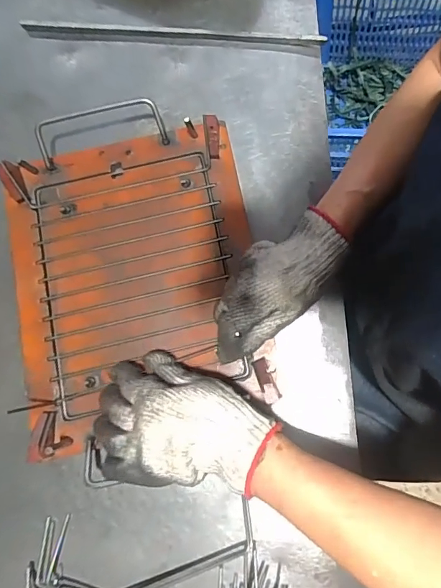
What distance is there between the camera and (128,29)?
49.9 centimetres

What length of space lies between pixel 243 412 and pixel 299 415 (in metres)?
0.237

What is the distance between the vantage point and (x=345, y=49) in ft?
3.628

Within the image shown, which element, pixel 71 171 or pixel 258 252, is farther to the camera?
pixel 71 171

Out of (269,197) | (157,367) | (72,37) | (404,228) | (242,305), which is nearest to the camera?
(404,228)

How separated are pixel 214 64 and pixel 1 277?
340mm

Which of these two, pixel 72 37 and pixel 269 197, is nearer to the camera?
pixel 269 197

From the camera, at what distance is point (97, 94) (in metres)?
0.508

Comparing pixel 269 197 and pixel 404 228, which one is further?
pixel 269 197

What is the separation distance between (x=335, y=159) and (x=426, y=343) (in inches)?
32.22

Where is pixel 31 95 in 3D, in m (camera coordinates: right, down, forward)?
(-0.218, -0.239, 0.522)

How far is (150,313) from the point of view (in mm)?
448

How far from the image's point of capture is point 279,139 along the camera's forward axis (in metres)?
0.455

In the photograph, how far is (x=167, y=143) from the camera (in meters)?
0.465

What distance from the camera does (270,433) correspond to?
336 millimetres

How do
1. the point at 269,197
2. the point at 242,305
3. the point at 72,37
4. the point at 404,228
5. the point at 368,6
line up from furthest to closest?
the point at 368,6 > the point at 72,37 > the point at 269,197 > the point at 242,305 > the point at 404,228

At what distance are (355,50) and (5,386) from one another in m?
1.175

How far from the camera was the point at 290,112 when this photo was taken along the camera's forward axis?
1.500 ft

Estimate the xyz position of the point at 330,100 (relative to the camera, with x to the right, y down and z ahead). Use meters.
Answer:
(0.331, -0.576, 1.157)

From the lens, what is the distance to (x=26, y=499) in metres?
0.467

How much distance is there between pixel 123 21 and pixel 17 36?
130 mm

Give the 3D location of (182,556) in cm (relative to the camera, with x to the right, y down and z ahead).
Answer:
(-3.0, 24.3, 42.9)

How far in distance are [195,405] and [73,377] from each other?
159mm
